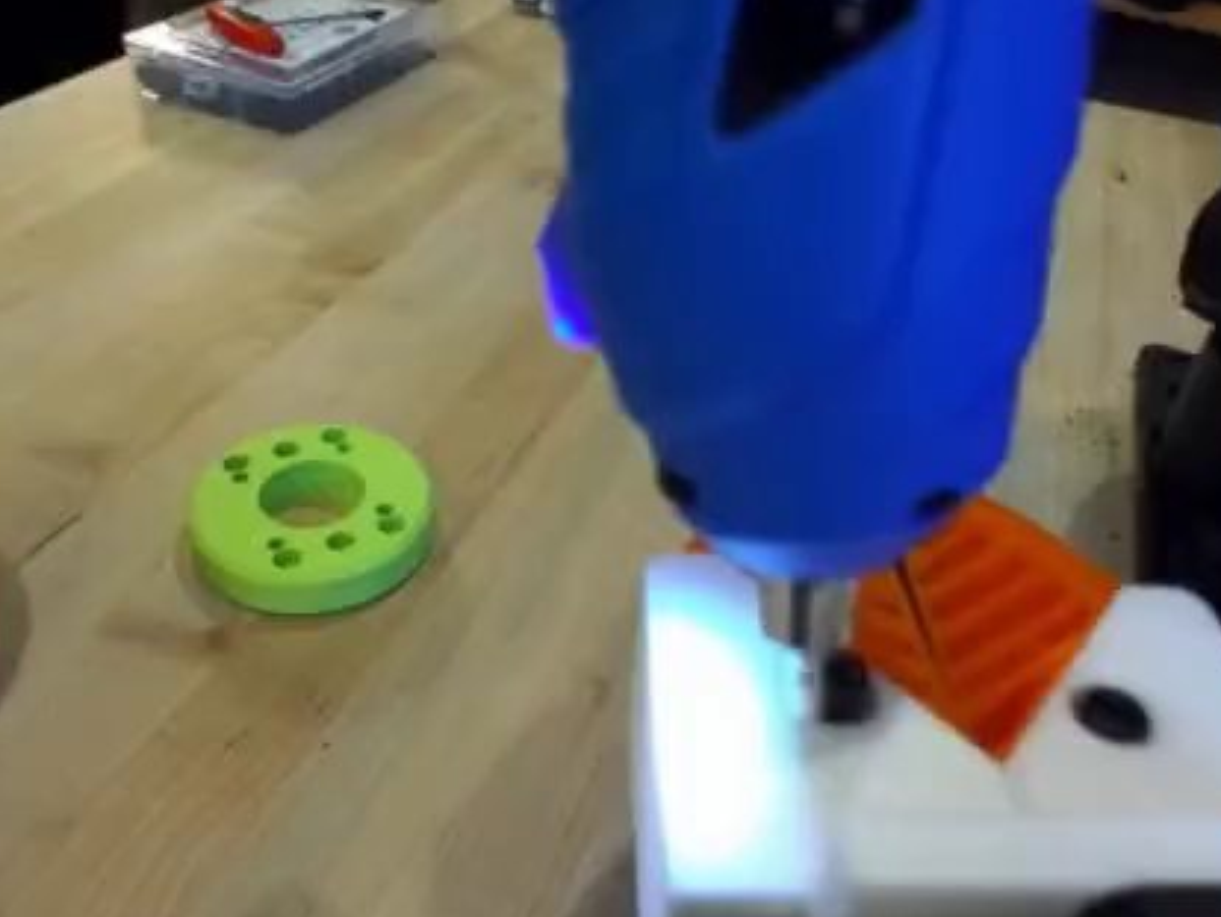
I'm about to grab the bright green disc at pixel (311, 508). How wide is it? (Unit: cm) 8.5 cm.
Camera-to-bright green disc at pixel (311, 508) range? (Unit: cm) 40.9 cm.
